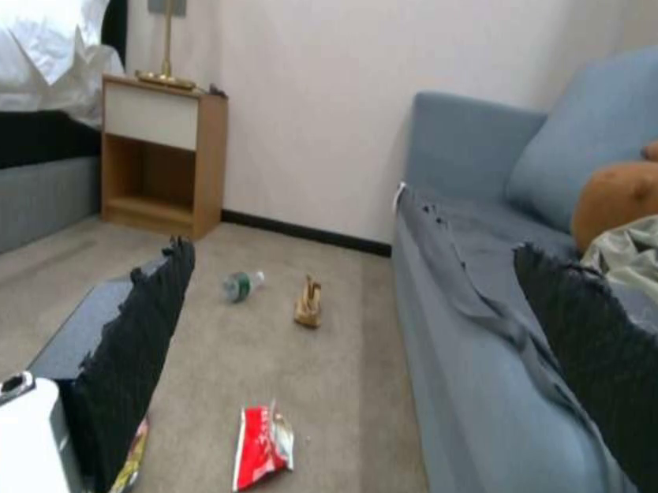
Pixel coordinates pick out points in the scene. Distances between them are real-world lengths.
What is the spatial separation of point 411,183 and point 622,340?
1574 mm

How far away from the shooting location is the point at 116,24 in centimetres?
170.3

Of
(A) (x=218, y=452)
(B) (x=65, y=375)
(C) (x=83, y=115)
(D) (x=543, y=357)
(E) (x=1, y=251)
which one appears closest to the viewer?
(B) (x=65, y=375)

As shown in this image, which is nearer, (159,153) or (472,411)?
(472,411)

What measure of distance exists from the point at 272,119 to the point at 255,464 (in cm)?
134.9

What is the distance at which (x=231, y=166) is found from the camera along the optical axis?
1826 mm

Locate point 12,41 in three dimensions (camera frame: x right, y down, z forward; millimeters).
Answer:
(-904, -439, 1090)

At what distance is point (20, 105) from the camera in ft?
3.722

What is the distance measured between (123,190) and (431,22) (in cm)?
142.4

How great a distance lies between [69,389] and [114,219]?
1716 mm

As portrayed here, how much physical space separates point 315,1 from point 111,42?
3.001 feet

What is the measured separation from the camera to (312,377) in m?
0.927

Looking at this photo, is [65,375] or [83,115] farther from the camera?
[83,115]

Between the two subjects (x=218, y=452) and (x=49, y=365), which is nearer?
(x=49, y=365)

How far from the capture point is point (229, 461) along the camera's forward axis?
66.6 cm

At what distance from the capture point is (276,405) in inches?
32.01

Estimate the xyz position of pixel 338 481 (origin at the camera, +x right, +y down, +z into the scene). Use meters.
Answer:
(0.016, 0.313, 0.678)

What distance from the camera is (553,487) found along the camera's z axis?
31.1cm

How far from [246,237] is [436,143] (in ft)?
2.848

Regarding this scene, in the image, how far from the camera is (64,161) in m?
1.396

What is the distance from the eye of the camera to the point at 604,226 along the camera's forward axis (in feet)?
2.508

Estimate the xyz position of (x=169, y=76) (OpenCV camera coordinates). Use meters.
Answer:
(-0.654, -0.521, 1.574)

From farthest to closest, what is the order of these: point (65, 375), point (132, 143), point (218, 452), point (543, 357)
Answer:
point (132, 143) > point (218, 452) > point (543, 357) > point (65, 375)
